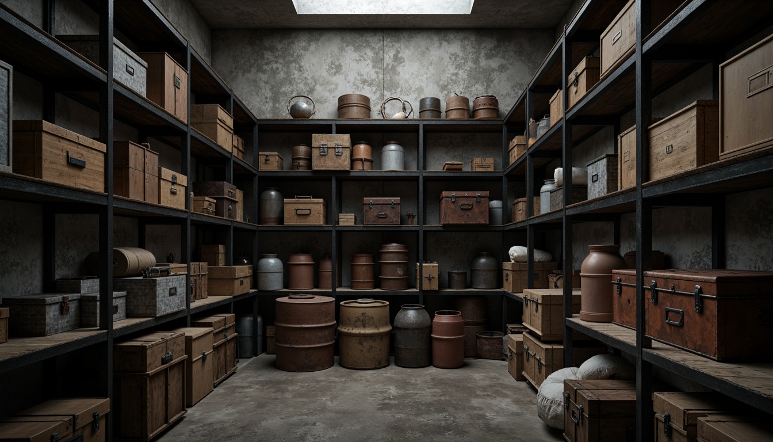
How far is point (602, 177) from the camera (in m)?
3.912
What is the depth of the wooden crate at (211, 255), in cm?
643.4
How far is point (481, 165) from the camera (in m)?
7.586
